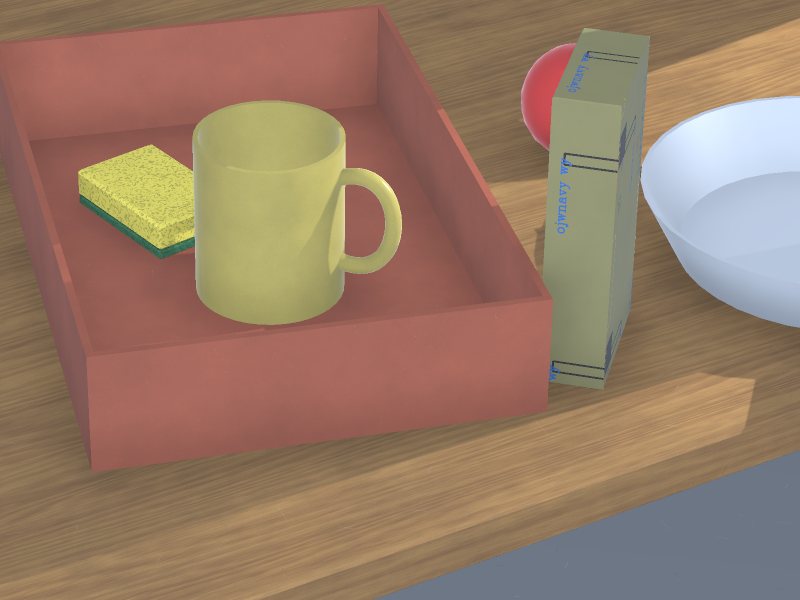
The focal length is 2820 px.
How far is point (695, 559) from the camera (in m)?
3.014
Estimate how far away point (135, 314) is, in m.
1.670
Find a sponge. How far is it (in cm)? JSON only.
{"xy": [143, 199], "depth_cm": 173.7}
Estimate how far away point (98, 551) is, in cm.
147.7
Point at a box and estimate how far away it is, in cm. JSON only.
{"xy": [593, 202], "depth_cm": 155.2}
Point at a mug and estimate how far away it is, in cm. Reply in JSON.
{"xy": [277, 217], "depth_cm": 162.4}
